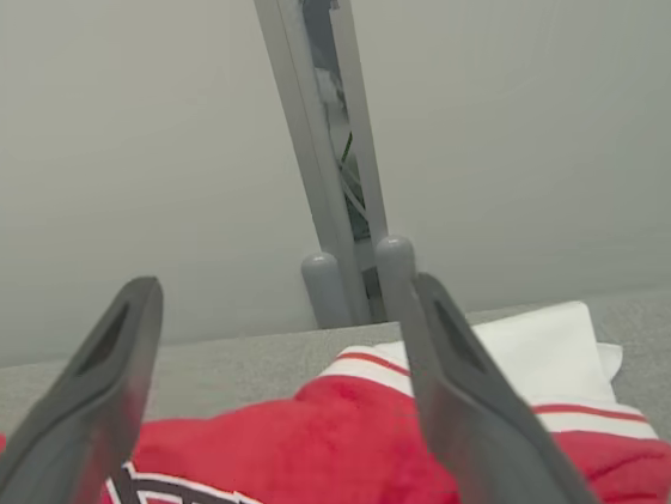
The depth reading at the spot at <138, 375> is 3.5 inches.
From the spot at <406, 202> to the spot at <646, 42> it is 9.4 inches.
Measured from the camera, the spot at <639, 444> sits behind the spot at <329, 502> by 1.4 inches.
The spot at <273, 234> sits 23.1 inches from the camera.
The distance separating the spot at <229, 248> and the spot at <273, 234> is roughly 1.9 inches.
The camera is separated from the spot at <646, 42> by 19.0 inches.
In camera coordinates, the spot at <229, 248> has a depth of 23.4 inches.
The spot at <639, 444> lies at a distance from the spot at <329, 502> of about 4.9 inches.
